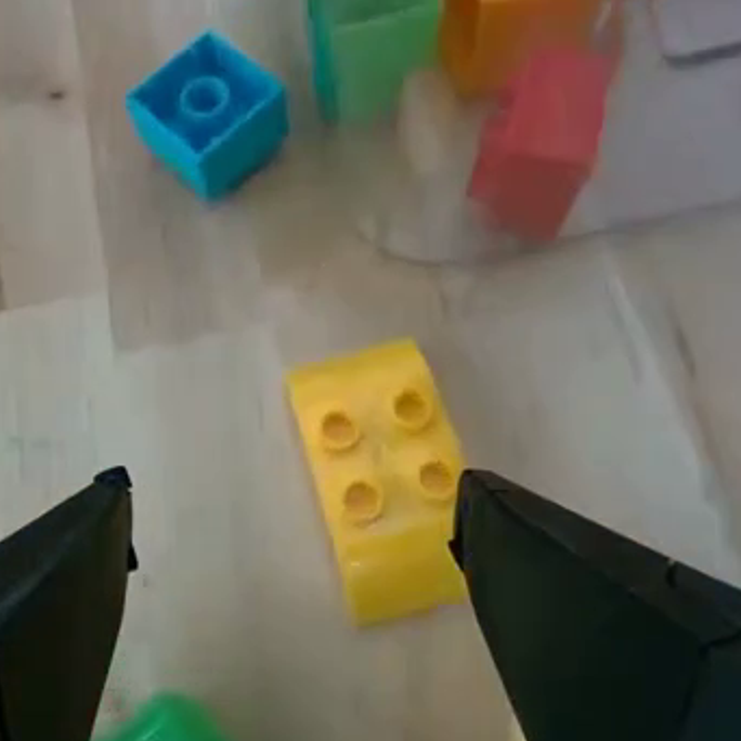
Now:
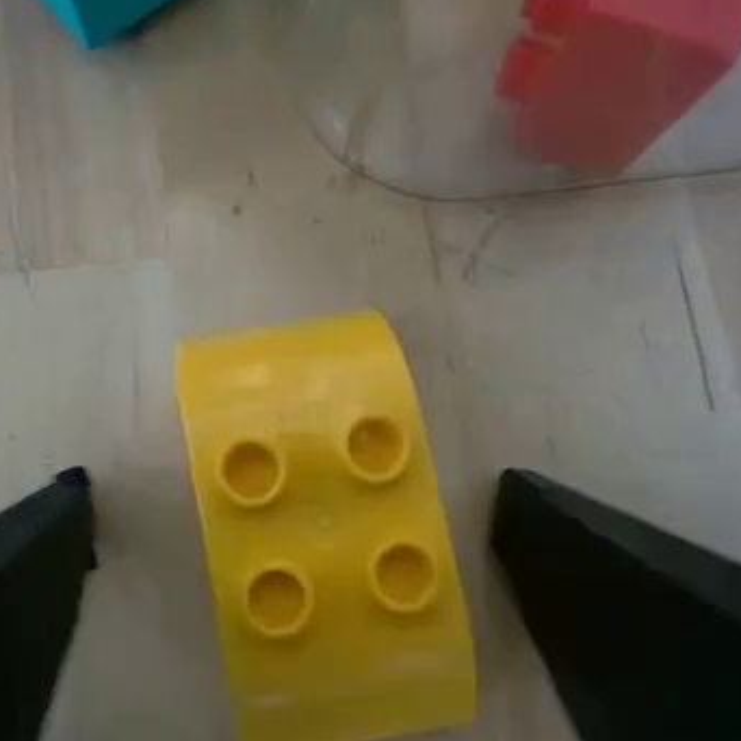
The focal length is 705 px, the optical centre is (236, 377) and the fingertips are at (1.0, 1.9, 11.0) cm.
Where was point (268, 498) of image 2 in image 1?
[350, 443]
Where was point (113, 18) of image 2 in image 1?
[223, 178]
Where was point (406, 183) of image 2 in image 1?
[419, 255]
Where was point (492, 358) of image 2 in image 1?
[488, 361]
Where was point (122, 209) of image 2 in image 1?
[237, 294]
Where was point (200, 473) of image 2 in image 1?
[307, 434]
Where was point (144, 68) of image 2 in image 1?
[242, 209]
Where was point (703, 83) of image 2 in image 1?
[577, 182]
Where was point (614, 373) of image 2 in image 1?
[570, 365]
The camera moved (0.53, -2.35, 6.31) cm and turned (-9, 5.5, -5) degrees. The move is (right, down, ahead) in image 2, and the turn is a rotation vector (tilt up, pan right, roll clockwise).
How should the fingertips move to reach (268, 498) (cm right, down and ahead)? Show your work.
Same point in image 1: (350, 443)
Lens distortion: small
Without the rotation = (350, 443) rotated by (9, -5.5, 5) degrees = (280, 339)
Disparity in y = 339 - 498 = -159 px
Pixels from centre = 339 - 377 = -38 px
Depth = (focal length * move down - pixels from centre * move ahead) / disparity = (705 * (-2.35) - (-38) * 6.31) / (-159) = (-1656.75 - (-239.78)) / (-159) = -1416.97 / (-159) = 8.9 cm
Right of the camera = (x - centre x) * depth / focal length = (268 - 236) * 8.9 / 705 = 0.4 cm
Down from the camera = (y - centre y) * depth / focal length = (498 - 377) * 8.9 / 705 = 1.5 cm
From the fingertips = (right, down, depth) - fingertips = (0.4, 1.5, 8.9) - (1.0, 1.9, 11.0) = (-0.6, -0.4, -2.1) cm
If I closed now, would that point be between the fingertips? maybe
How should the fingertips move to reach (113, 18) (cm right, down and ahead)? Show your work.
Same point in image 1: (223, 178)
Lens distortion: small
Without the rotation = (223, 178) rotated by (9, -5.5, 5) degrees = (176, 47)
Disparity in x = 176 - 113 = 63 px
Pixels from centre = 176 - 236 = -60 px
Depth = (focal length * move right - pixels from centre * move ahead) / disparity = (705 * 0.53 - (-60) * 6.31) / 63 = (373.65 - (-378.6)) / 63 = 752.25 / 63 = 11.9 cm
Right of the camera = (x - centre x) * depth / focal length = (113 - 236) * 11.9 / 705 = -2.1 cm
Down from the camera = (y - centre y) * depth / focal length = (18 - 377) * 11.9 / 705 = -6.1 cm
From the fingertips = (right, down, depth) - fingertips = (-2.1, -6.1, 11.9) - (1.0, 1.9, 11.0) = (-3.1, -8.0, 0.9) cm
If I closed now, would that point be between the fingertips? no
